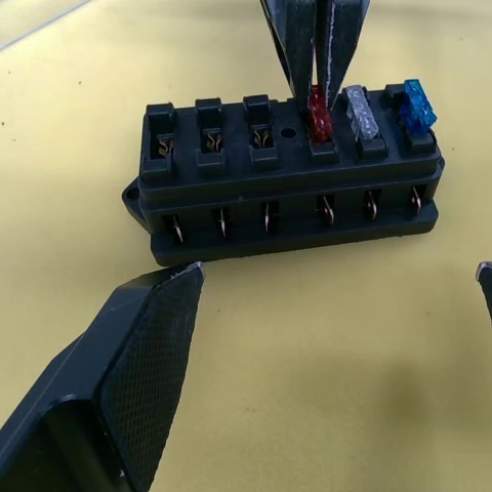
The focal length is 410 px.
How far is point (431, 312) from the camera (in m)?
0.125
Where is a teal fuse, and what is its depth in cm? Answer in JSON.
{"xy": [417, 113], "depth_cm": 12.1}
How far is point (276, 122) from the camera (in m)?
0.128
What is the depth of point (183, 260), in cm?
12.9
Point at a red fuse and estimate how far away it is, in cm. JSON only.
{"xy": [319, 115], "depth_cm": 12.1}
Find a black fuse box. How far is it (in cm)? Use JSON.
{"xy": [235, 181], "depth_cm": 11.7}
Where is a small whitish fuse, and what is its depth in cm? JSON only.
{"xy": [360, 113], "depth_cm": 12.4}
